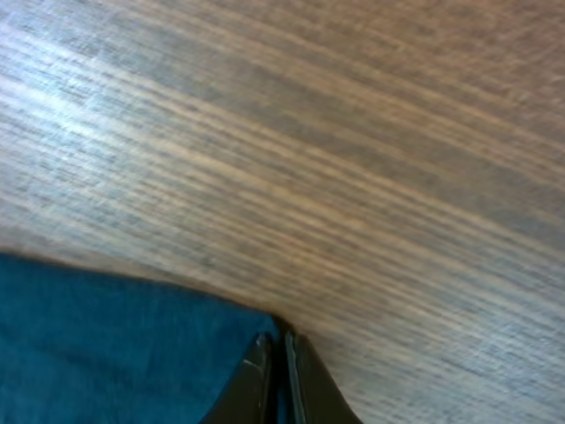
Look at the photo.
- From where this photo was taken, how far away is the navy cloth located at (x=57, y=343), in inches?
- ~4.0in
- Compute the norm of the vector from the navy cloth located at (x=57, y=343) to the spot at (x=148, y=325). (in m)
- ~0.026m
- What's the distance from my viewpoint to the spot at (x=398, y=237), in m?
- ~0.098m
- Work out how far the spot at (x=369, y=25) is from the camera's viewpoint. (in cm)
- ~9.6cm
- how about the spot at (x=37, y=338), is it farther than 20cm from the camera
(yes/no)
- No
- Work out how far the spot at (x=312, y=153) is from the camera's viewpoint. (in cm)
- ~9.8cm
